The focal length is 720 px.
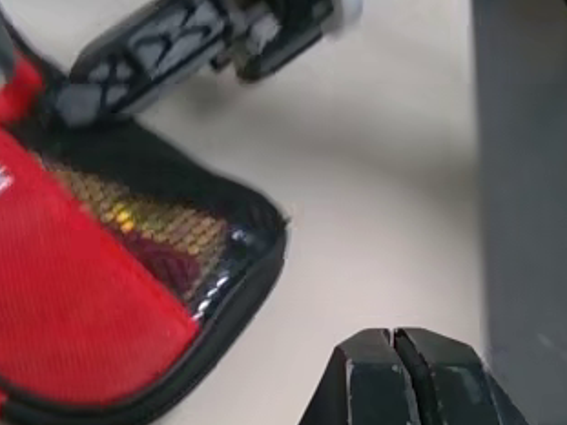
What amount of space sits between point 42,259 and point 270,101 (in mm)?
140

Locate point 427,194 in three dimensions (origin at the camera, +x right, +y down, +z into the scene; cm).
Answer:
(6.1, -0.7, 30.3)

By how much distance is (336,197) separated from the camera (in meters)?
0.28

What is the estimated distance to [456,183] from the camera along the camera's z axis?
1.035ft

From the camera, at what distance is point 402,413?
69 mm

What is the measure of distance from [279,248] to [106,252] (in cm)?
5.9

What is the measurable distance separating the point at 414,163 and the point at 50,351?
0.18 meters

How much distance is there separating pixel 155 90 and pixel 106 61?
1.9cm

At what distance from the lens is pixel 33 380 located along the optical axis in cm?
19.1

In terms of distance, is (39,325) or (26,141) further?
(26,141)

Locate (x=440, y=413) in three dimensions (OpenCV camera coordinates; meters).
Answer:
(0.016, 0.020, 0.069)

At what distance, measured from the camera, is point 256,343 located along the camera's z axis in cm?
22.3

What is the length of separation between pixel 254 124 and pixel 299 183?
3.7 centimetres

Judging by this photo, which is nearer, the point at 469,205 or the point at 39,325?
the point at 39,325

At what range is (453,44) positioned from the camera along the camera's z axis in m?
0.42

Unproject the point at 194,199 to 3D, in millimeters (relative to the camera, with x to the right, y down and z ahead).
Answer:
(-31, -4, 254)

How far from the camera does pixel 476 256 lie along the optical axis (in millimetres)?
281

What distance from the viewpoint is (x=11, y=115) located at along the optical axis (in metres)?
0.26

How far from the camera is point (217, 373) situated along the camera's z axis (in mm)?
212

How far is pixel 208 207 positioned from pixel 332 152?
0.07 m
